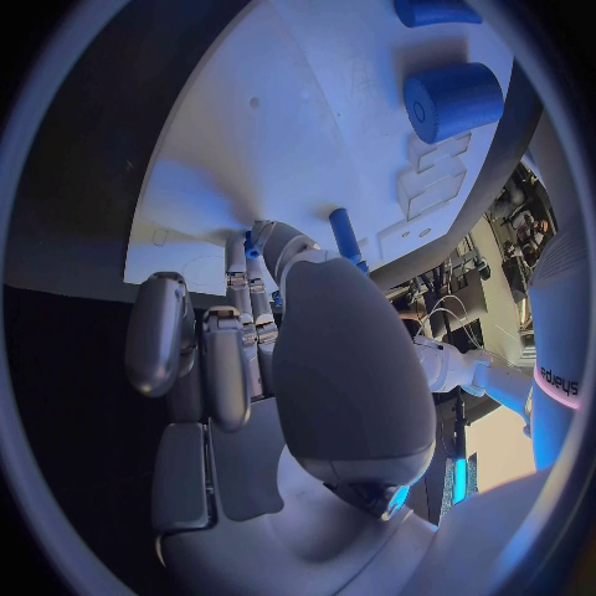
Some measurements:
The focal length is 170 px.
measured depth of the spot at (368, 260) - 26.2 centimeters.
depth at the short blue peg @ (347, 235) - 12.1 centimeters.
